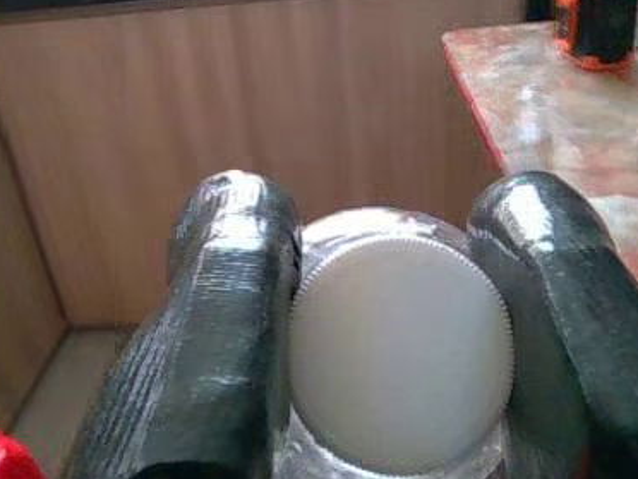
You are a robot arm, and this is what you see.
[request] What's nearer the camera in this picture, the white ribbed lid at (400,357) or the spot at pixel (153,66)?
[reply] the white ribbed lid at (400,357)
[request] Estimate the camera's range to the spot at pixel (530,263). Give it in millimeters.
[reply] roughly 80 millimeters
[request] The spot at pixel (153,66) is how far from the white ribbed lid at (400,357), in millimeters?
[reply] roughly 1182 millimeters
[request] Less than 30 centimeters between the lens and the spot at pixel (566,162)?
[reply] nope
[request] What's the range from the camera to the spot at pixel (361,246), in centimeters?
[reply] roughly 8.5 centimeters
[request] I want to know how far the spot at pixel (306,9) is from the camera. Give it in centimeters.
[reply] roughly 110.9 centimeters
